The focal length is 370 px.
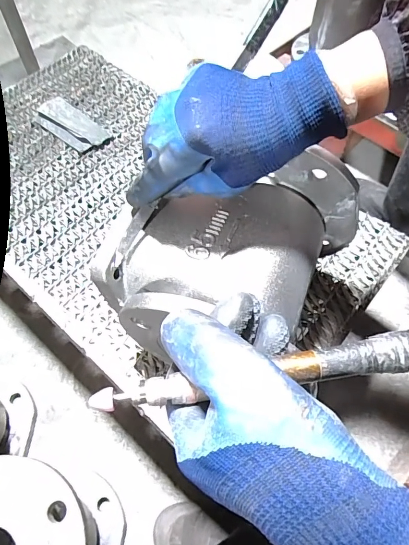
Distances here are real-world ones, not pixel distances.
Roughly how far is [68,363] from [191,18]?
1064 mm

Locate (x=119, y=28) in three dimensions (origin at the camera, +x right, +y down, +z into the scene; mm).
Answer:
(-256, -733, 1106)

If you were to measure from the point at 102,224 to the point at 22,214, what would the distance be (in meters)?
0.113

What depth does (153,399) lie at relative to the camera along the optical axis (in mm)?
176

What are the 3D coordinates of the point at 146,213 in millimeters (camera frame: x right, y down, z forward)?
(-49, -50, 313)

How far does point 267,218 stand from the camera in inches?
12.78

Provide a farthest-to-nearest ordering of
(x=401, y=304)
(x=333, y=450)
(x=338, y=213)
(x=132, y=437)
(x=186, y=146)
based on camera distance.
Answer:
(x=401, y=304), (x=132, y=437), (x=338, y=213), (x=186, y=146), (x=333, y=450)

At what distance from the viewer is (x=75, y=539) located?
0.337 m

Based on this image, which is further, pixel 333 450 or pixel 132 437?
pixel 132 437

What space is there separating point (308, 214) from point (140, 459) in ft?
1.420

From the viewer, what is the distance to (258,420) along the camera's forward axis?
0.143 m

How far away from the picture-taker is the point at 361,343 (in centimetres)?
19.7

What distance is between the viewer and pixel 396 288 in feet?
2.263

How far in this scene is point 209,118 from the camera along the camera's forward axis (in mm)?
241

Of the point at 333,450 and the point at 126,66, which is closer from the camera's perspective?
the point at 333,450

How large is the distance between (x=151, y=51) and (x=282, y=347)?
111.2 cm

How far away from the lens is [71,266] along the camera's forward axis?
0.480 meters

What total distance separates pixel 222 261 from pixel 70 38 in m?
1.100

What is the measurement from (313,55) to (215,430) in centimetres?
24.5

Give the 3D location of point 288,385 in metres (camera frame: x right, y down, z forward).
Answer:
(0.034, 0.046, 0.149)

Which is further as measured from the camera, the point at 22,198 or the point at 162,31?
the point at 162,31

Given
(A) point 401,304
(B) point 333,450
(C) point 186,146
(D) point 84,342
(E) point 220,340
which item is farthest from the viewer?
(A) point 401,304

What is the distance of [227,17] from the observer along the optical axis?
44.79 inches
